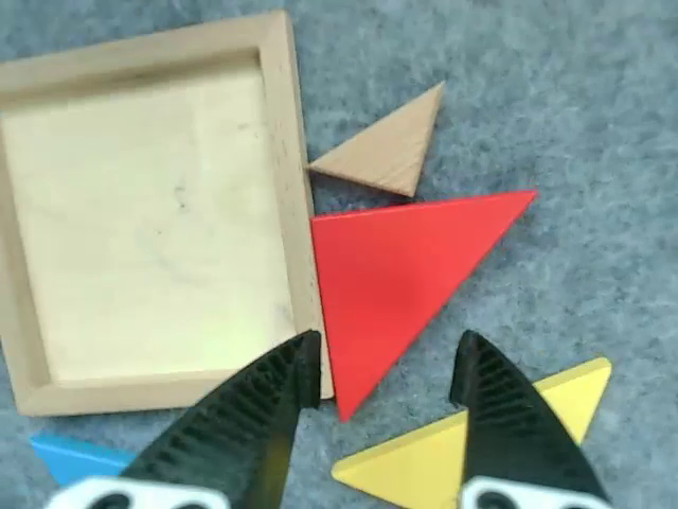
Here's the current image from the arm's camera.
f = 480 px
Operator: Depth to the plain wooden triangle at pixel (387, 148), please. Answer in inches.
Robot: I'd say 5.6 in.
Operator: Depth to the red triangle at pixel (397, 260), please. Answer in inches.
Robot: I'd say 5.6 in.
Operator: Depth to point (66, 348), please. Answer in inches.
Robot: I'd say 6.9 in.
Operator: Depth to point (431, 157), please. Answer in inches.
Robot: I'd say 5.7 in.
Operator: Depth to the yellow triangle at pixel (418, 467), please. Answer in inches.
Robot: I'd say 6.0 in.
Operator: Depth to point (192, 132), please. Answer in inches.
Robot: I'd say 6.2 in.
